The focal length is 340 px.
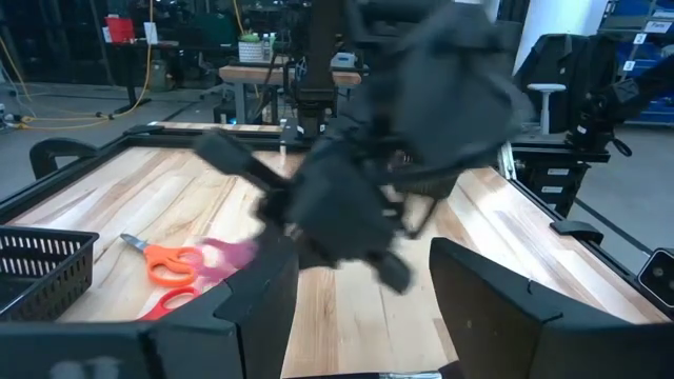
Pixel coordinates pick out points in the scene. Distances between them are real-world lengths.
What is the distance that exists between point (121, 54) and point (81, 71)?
3.513ft

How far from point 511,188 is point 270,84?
155.0 cm

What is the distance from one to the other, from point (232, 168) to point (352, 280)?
19.1cm

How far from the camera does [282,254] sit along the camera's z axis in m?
0.09

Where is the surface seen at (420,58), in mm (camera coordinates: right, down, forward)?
(38, -63, 159)

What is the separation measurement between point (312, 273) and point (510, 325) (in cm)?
30.8

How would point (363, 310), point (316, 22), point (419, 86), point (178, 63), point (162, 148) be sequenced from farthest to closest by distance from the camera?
point (178, 63) → point (162, 148) → point (316, 22) → point (363, 310) → point (419, 86)

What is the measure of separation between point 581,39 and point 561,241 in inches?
107.56

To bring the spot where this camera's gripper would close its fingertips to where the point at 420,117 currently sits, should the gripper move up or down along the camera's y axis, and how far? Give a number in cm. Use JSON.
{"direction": "up", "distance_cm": 5.5}

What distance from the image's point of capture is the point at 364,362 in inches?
10.55

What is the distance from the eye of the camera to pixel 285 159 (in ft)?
2.17

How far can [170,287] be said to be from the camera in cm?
33.2

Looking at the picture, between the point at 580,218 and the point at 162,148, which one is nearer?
the point at 162,148

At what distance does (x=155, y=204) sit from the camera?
1.573 ft

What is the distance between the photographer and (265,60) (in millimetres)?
2022

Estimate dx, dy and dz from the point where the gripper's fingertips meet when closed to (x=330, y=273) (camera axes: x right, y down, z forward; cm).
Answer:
(-2.0, 6.7, 25.4)

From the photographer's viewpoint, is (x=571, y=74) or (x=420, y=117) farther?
(x=571, y=74)

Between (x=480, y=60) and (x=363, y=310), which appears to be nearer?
(x=480, y=60)

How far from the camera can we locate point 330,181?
0.618 feet

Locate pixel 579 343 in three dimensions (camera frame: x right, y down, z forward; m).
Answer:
(0.036, 0.023, 0.050)

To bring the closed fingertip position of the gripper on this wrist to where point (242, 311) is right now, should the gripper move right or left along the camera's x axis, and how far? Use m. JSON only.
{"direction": "left", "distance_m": 0.027}

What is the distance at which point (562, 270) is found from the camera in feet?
1.27

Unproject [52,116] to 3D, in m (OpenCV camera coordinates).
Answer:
(-2.887, -0.768, 3.391)

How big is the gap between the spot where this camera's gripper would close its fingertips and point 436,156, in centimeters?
7.6

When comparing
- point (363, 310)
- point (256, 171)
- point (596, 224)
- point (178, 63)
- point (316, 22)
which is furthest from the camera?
point (178, 63)

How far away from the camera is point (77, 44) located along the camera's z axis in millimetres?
4016

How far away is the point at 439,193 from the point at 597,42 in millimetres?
2889
